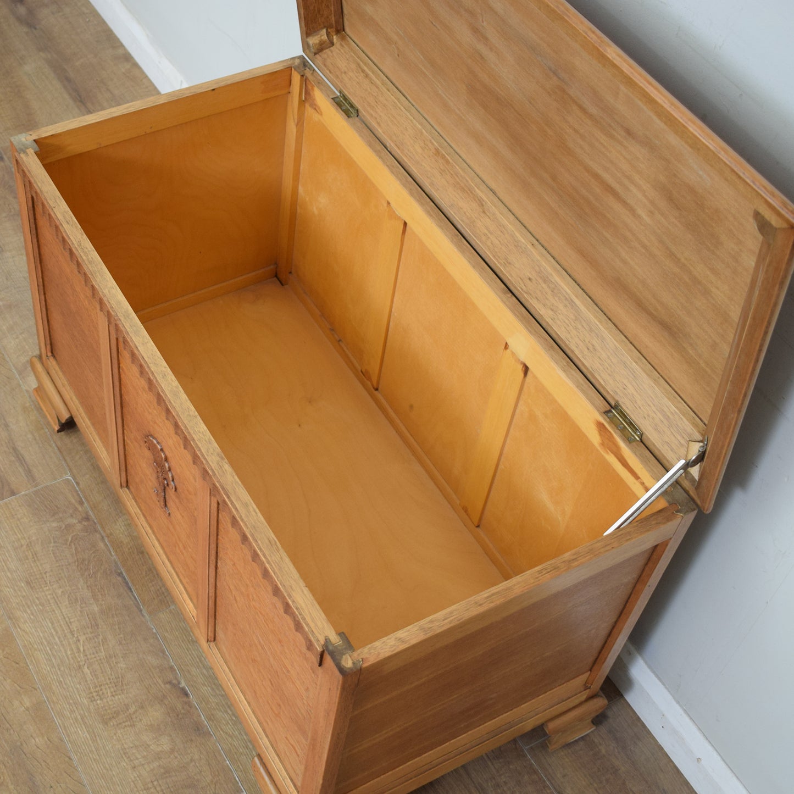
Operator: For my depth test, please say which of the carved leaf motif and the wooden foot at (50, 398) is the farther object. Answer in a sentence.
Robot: Depth comparison of the carved leaf motif and the wooden foot at (50, 398): the farther is the wooden foot.
